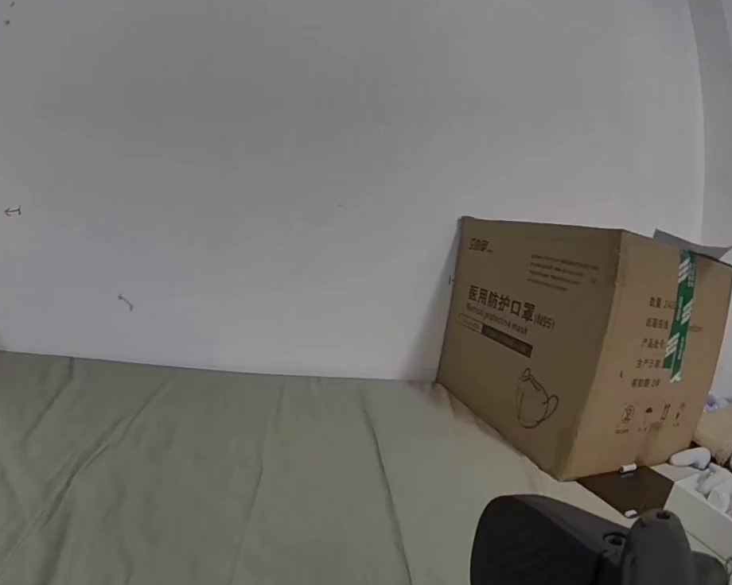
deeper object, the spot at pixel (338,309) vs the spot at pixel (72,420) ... The spot at pixel (338,309).
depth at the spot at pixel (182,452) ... 70 centimeters.
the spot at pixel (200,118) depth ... 105 centimeters.
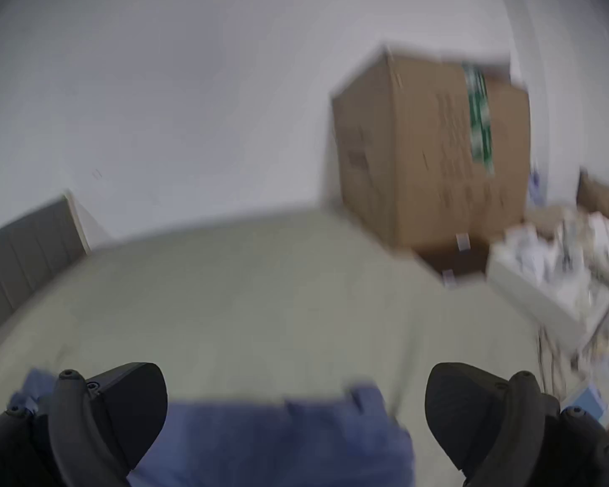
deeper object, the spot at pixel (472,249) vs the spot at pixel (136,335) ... The spot at pixel (472,249).
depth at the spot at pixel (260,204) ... 111 centimeters.
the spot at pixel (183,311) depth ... 45 centimeters.
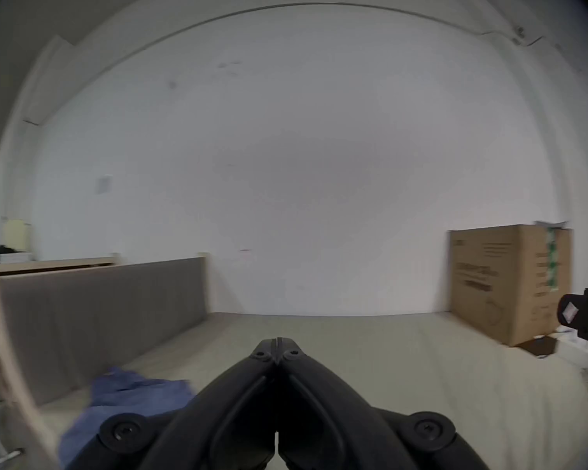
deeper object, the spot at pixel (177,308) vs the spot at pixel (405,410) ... The spot at pixel (177,308).
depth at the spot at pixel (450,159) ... 119 centimeters.
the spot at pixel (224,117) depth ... 135 centimeters.
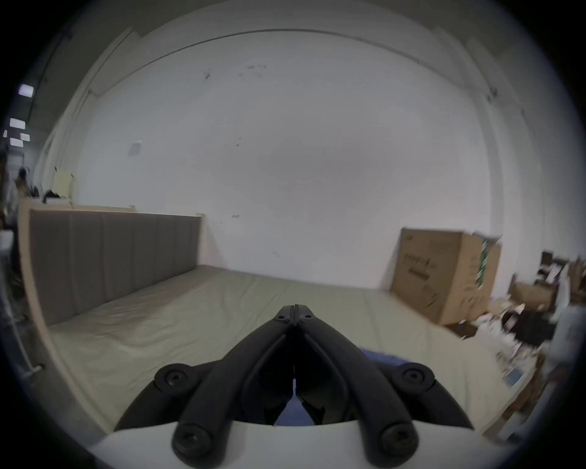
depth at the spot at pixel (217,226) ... 121 centimeters.
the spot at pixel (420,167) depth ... 115 centimeters.
